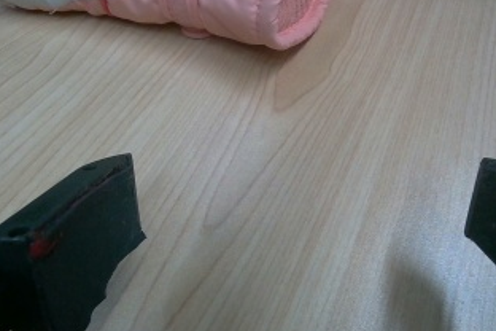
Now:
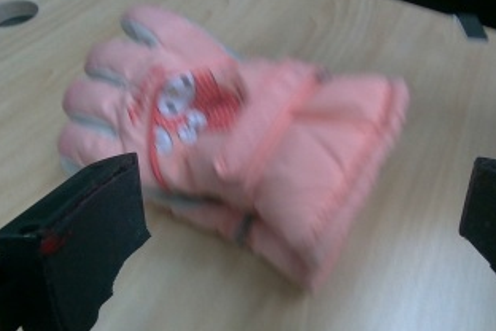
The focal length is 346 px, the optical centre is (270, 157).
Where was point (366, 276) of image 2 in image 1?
[347, 57]
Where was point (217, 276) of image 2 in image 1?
[162, 70]
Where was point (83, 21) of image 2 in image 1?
out of view
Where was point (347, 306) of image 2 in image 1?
[323, 84]
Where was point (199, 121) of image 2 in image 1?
out of view
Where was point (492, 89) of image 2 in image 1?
out of view
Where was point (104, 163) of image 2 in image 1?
on the gripper
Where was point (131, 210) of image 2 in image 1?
on the gripper
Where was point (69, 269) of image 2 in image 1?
on the gripper
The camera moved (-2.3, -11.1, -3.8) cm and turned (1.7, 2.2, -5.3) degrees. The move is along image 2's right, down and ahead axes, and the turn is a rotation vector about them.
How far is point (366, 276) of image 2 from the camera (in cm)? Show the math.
Match in image 1: (347, 57)
Lens distortion: small
Corrected for the turn = (347, 57) rotated by (-1.7, -2.2, 5.3) degrees = (341, 76)
Shift in y = 76 − 276 = -200 px
Pixels from centre = 76 − 157 = -81 px
Depth = (focal length × move down − pixels from centre × move ahead) ÷ shift = (346 × (-11.1) − (-81) × (-3.8)) ÷ (-200) = (-3840.6 − 307.8) ÷ (-200) = -4148.4 ÷ (-200) = 20.7 cm
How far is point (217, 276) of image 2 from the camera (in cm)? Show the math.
Match in image 1: (162, 70)
Lens distortion: small
Corrected for the turn = (162, 70) rotated by (-1.7, -2.2, 5.3) degrees = (156, 70)
Shift in y = 70 − 276 = -206 px
Pixels from centre = 70 − 157 = -87 px
Depth = (focal length × move down − pixels from centre × move ahead) ÷ shift = (346 × (-11.1) − (-87) × (-3.8)) ÷ (-206) = (-3840.6 − 330.6) ÷ (-206) = -4171.2 ÷ (-206) = 20.2 cm
